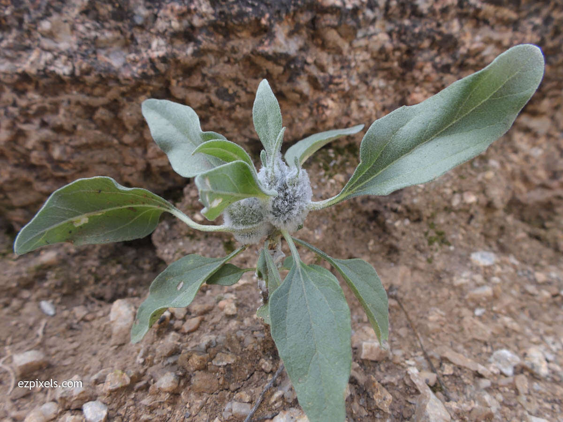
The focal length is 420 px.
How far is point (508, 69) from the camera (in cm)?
9.7
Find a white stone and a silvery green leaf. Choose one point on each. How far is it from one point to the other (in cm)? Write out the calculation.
White stone: at (121, 320), depth ≈ 13.6 cm
Silvery green leaf: at (444, 126), depth ≈ 10.6 cm
Difference in the image plane ≈ 11.0 cm
Depth difference = 13.6 − 10.6 = 3.0 cm
Total distance = √(difference in the image plane² + depth difference²) = √(11.0² + 3.0²) = 11.4 cm
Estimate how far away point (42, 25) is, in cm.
13.7
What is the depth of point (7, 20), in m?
0.137
